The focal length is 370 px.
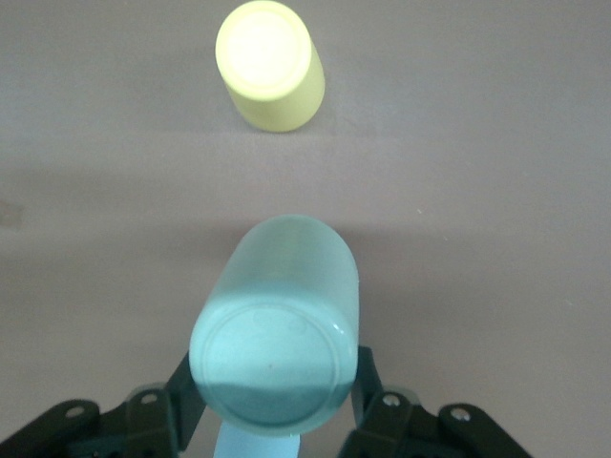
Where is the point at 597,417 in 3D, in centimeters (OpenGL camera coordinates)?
(26.0, -16.8, -33.0)

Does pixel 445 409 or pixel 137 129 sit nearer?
pixel 445 409

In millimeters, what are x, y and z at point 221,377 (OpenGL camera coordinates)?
(-28, -48, -120)

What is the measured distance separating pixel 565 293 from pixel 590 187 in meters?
0.091

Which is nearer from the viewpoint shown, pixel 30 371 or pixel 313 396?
pixel 313 396

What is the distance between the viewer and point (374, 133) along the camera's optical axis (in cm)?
29.8

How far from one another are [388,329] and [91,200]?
27.8cm

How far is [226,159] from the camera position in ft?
0.998

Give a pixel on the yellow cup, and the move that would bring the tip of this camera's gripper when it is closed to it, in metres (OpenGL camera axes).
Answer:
[271,65], offset (-0.010, 0.156, -0.050)

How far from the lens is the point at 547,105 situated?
0.291 metres

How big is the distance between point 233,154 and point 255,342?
216 mm

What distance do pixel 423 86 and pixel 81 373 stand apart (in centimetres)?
39.0

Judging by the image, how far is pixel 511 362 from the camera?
32.4cm

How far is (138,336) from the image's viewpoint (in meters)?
0.329

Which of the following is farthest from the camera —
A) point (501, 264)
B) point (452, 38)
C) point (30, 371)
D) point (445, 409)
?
point (30, 371)

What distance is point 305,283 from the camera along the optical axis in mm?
120

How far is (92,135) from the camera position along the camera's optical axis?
11.94 inches

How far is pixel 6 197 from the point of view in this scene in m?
0.313
